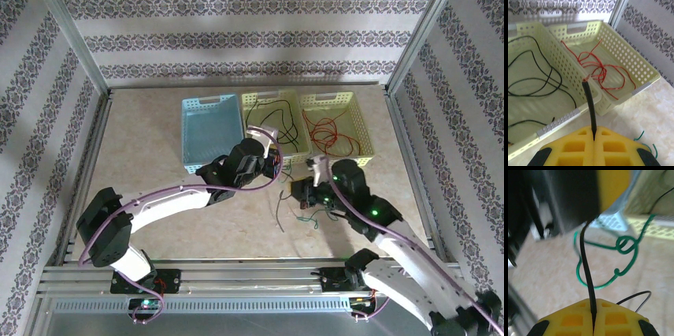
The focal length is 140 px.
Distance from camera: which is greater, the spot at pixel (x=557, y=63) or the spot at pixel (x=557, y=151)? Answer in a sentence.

That's the spot at pixel (x=557, y=63).

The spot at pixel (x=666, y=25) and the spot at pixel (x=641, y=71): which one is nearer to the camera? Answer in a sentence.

The spot at pixel (x=641, y=71) is closest.

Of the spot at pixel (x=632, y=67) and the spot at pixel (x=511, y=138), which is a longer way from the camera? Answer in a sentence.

The spot at pixel (x=632, y=67) is further away.

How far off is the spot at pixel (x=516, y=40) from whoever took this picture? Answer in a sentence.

Its depth is about 36.4 cm.

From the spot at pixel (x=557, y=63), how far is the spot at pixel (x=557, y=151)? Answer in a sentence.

I'd say 33.4 cm.

